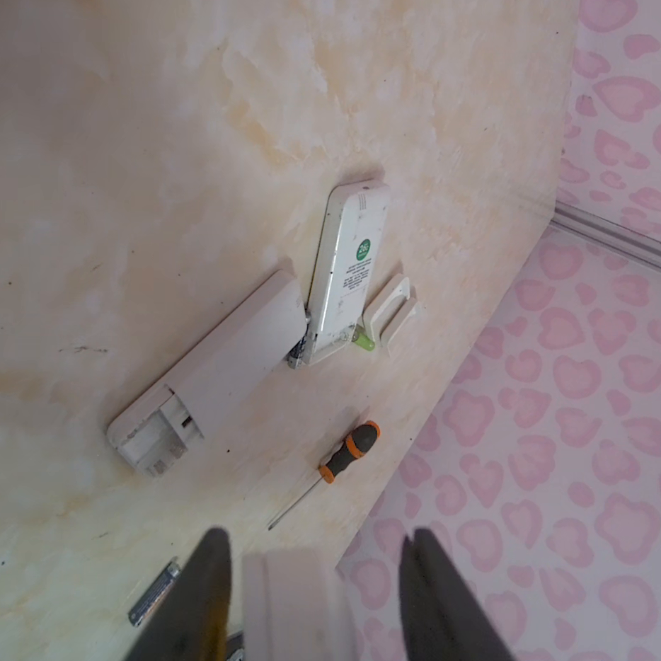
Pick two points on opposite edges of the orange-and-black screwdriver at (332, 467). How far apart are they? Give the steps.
Actual size ≈ 14.7 cm
Opposite edges: (270, 529), (376, 424)
Apparent size = √((376 − 270)² + (529 − 424)²) = 149 px
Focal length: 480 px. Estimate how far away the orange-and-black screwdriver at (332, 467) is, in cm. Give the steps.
Depth = focal length × actual size ÷ apparent size = 480 × 14.7 ÷ 149 = 47.4 cm
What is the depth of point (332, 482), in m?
0.516
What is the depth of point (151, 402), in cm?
24.2
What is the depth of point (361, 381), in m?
0.477
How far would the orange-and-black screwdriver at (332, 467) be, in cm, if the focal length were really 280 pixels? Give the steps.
Depth = focal length × actual size ÷ apparent size = 280 × 14.7 ÷ 149 = 27.6 cm
